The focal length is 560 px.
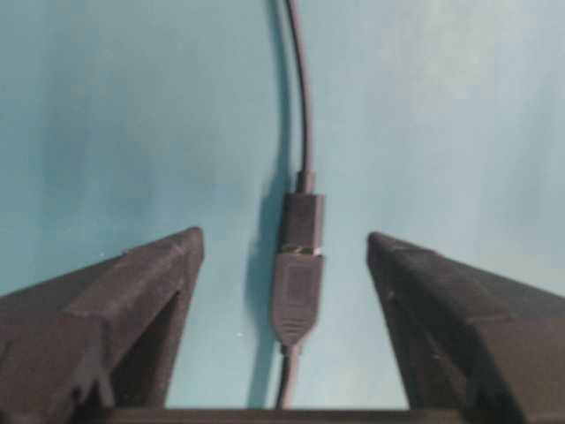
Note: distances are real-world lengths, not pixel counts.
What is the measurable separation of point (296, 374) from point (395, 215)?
0.07 m

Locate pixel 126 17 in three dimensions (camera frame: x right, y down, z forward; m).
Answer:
(-0.045, -0.058, 0.171)

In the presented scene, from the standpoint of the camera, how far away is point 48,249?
0.17m

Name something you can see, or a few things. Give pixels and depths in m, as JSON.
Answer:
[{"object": "socket", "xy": [297, 295], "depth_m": 0.196}, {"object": "USB", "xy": [302, 222], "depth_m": 0.193}]

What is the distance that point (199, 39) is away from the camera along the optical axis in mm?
180

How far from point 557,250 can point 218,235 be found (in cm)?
15.5

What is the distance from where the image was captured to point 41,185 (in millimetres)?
169

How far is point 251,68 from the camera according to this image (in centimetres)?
18.7

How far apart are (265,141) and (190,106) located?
0.03 m

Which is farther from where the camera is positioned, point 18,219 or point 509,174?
point 509,174

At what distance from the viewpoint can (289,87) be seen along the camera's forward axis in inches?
7.61

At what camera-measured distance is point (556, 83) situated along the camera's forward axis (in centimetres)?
23.4

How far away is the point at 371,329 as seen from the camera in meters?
0.22

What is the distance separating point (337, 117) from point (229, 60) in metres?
0.04

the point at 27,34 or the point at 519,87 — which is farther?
the point at 519,87

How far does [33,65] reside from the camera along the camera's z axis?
0.536ft

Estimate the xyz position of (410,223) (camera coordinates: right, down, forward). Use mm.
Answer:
(54, 6, 219)
